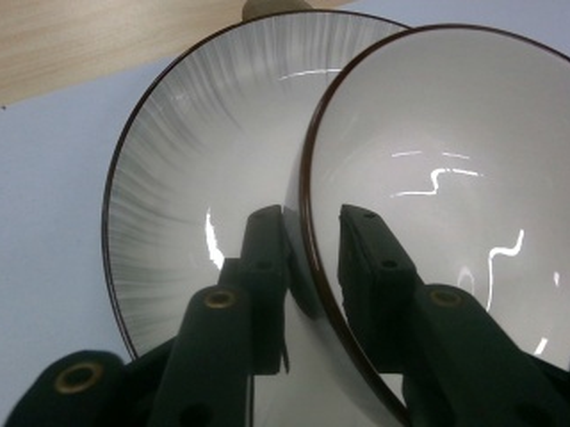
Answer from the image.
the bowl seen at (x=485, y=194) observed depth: 5.5 in
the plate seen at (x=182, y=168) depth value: 5.3 in
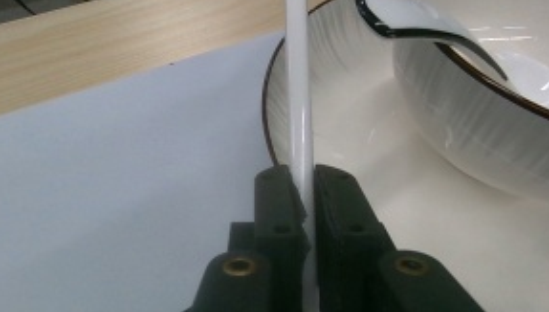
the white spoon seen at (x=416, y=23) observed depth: 4.2 in
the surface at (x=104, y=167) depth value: 6.9 in
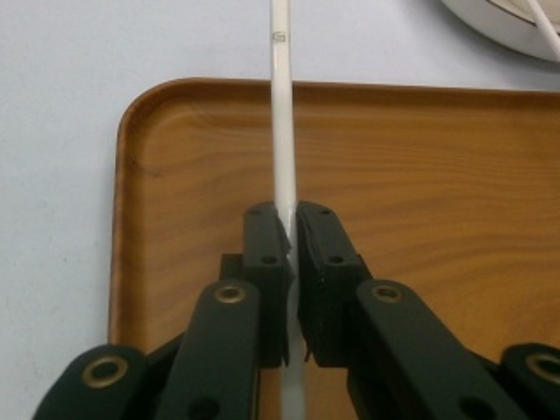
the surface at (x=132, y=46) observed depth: 7.5 in
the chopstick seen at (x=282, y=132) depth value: 4.1 in
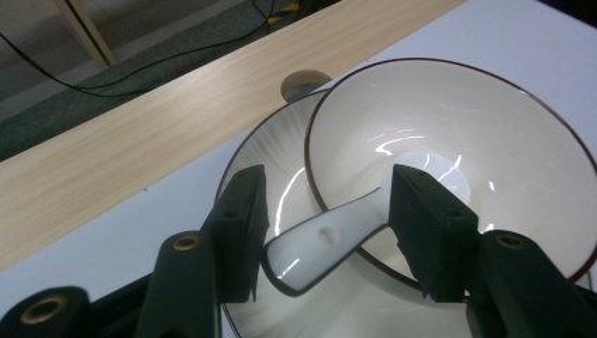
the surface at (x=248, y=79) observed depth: 10.7 in
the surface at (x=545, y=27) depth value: 11.1 in
